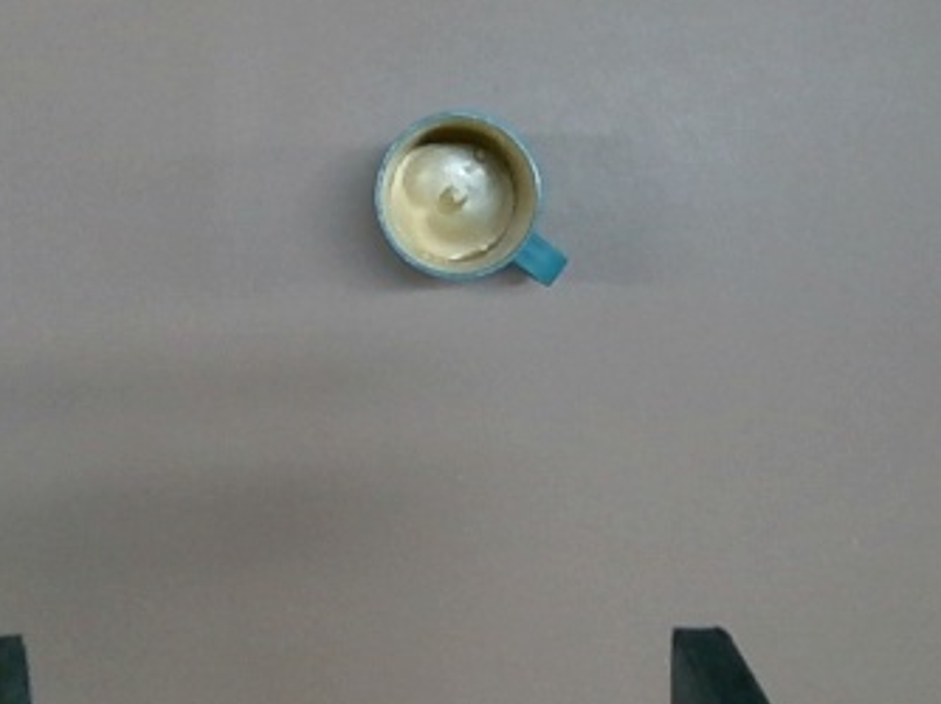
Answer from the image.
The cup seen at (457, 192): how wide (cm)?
The span of the cup seen at (457, 192) from edge to edge is 9.2 centimeters.
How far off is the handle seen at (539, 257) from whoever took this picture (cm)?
From the lens, the handle seen at (539, 257) is about 61.2 centimeters away.
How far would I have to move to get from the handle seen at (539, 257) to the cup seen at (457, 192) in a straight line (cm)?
The Euclidean distance from the handle seen at (539, 257) to the cup seen at (457, 192) measures 6.0 centimeters.
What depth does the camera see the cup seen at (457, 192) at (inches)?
The cup seen at (457, 192) appears at a camera distance of 24.6 inches.
